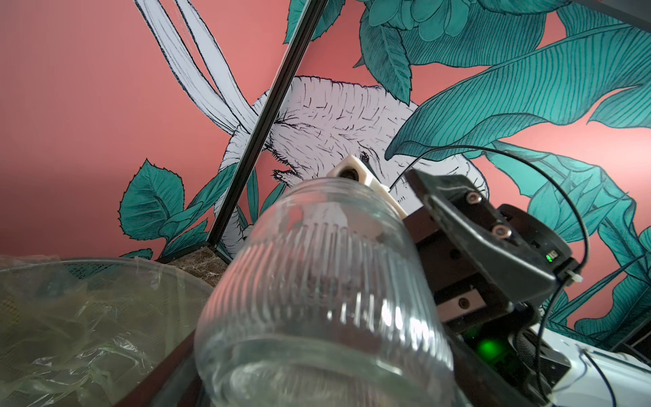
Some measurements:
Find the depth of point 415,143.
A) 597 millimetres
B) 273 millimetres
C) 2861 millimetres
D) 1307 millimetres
A
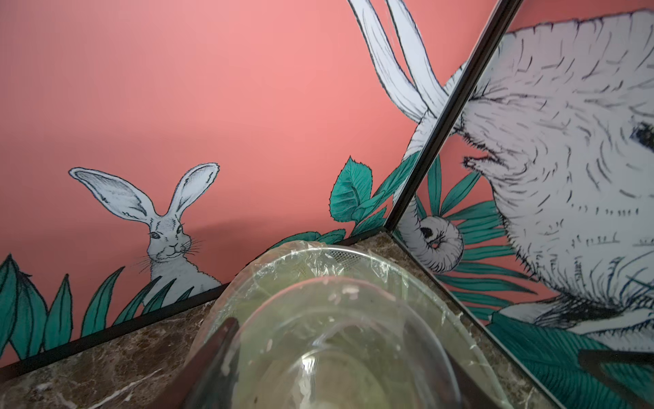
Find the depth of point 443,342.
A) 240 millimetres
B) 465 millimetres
A
